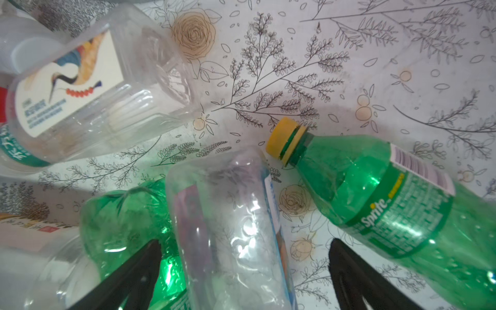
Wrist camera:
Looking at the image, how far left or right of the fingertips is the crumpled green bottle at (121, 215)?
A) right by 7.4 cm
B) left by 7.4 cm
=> B)
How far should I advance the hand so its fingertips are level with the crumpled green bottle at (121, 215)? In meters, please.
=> 0.017 m.
